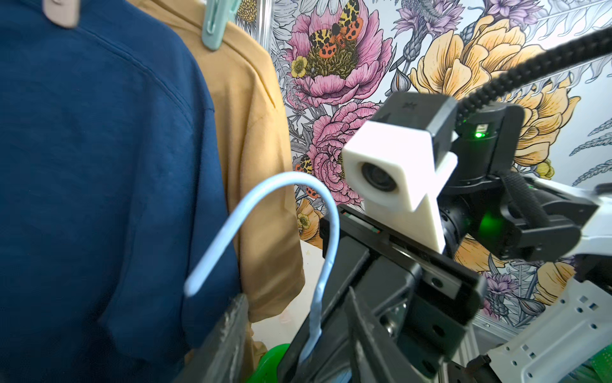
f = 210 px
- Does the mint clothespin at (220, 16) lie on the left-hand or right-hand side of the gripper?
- Left
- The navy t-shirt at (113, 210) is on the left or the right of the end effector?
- Left
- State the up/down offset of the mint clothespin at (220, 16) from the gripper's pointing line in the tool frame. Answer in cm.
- 12cm up
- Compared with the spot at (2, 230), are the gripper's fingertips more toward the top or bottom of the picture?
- Bottom
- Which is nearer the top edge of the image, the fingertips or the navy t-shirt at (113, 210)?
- The navy t-shirt at (113, 210)
